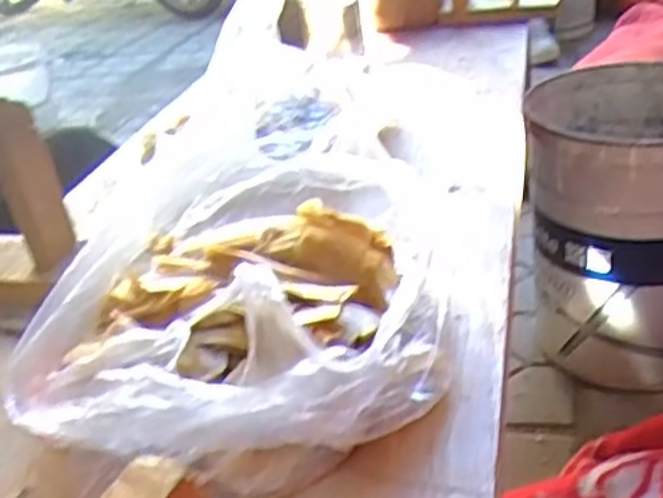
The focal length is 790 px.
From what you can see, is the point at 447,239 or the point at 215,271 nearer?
the point at 215,271

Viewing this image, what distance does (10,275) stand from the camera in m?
0.552

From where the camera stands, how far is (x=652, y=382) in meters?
1.028

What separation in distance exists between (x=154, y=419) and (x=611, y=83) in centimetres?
96.5

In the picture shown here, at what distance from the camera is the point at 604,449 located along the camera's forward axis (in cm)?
90.3

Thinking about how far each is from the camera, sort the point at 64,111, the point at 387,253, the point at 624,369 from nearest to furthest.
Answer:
the point at 387,253, the point at 624,369, the point at 64,111

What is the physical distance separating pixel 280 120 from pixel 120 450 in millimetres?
410

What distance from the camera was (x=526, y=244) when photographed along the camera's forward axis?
140.5 centimetres

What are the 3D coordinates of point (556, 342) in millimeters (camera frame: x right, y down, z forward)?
(316, 131, 1084)

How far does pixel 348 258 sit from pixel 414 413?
114 millimetres

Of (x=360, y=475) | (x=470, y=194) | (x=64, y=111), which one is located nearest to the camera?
(x=360, y=475)

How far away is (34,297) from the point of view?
0.539 m

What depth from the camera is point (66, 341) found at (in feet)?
1.320

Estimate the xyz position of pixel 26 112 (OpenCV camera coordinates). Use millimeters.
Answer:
(-189, -84, 505)

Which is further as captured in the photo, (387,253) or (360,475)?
(387,253)

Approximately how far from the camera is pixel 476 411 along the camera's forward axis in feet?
1.253

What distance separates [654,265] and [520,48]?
1.014ft

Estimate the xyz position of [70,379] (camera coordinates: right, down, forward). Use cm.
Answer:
(-11.8, 5.9, 36.6)

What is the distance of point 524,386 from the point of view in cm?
107.8

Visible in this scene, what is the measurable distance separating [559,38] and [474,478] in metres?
2.409

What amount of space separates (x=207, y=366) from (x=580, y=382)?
82.6 centimetres

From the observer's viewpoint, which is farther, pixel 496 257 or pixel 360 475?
pixel 496 257

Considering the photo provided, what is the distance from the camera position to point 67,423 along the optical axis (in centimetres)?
34.5
